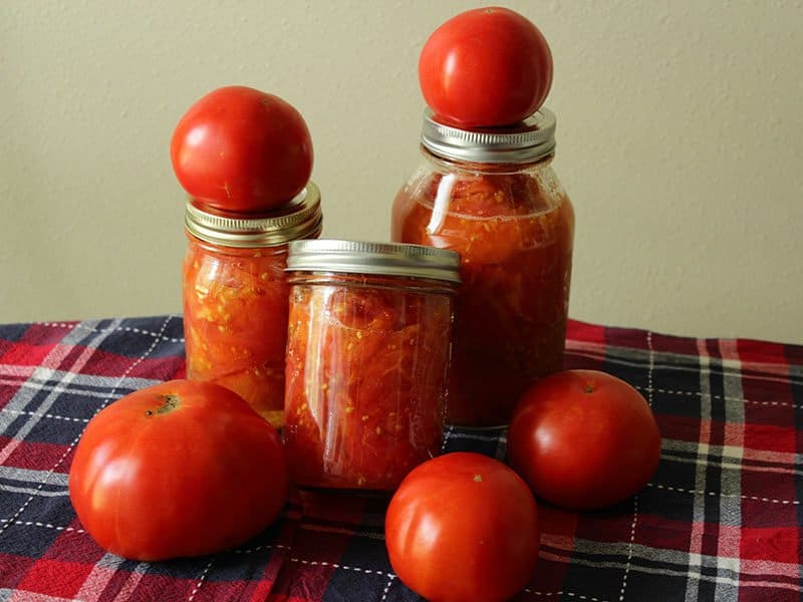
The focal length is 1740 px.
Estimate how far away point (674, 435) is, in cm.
100.4
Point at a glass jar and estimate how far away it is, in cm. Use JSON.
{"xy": [497, 256], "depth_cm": 94.9}
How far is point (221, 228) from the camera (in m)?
0.930
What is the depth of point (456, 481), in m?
0.841
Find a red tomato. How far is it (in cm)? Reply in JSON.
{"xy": [178, 473], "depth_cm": 84.5}
